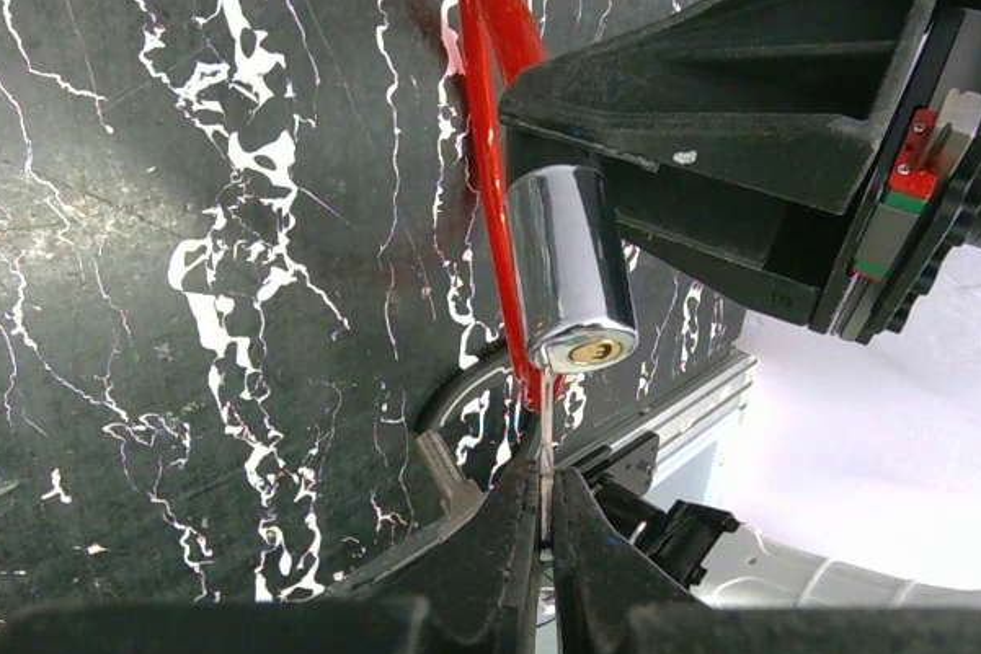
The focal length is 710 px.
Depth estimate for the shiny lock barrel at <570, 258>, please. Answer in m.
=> Around 0.144 m
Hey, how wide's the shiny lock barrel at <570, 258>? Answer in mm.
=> Around 23 mm
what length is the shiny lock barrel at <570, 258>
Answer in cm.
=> Around 4.5 cm
